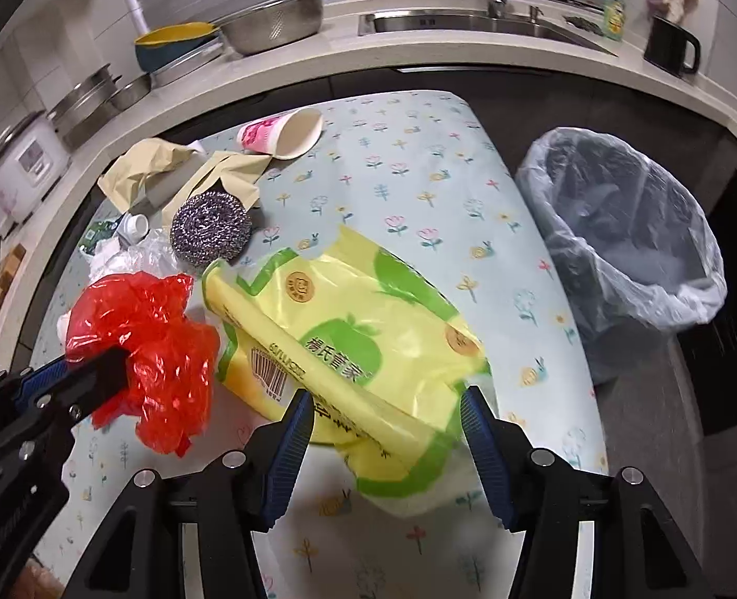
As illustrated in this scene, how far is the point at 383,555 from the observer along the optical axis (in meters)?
0.13

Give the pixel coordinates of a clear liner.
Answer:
(625, 227)

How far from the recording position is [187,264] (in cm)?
26.9

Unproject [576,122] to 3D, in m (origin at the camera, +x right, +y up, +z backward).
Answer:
(0.420, 0.374, -0.490)

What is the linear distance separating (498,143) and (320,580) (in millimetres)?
706

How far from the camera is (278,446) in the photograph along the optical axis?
82 millimetres

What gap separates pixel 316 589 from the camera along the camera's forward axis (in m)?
0.13

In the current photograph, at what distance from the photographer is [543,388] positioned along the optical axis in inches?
6.58

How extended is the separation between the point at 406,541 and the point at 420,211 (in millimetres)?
237

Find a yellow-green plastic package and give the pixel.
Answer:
(344,341)

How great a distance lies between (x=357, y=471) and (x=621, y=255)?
1.517 feet

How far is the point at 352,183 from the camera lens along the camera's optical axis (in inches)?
11.59

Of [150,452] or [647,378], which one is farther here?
[647,378]

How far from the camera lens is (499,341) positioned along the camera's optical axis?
188mm

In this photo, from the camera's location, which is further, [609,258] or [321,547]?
[609,258]

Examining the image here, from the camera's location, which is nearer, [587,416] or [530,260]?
[587,416]

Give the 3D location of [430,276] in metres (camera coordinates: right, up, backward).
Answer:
(0.043, 0.016, -0.222)

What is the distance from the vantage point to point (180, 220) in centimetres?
24.7

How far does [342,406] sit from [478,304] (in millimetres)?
132
